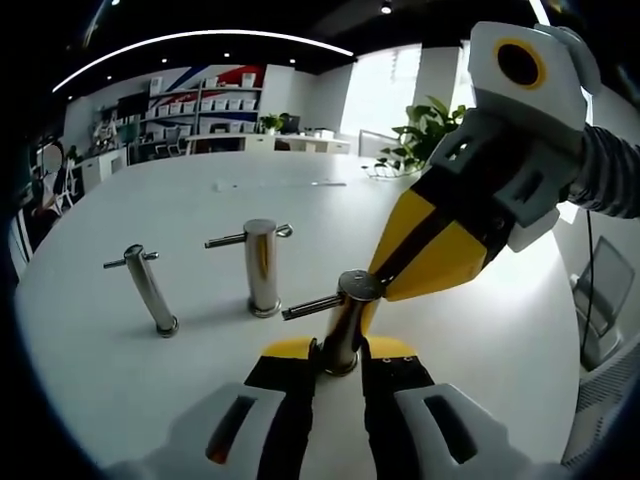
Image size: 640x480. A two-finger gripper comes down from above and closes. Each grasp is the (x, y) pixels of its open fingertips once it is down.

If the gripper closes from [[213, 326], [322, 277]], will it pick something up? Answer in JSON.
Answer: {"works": false, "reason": "misses"}

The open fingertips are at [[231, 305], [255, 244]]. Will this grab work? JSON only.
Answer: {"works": true}

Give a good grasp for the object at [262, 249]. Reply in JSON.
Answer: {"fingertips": [[200, 264], [306, 275]]}

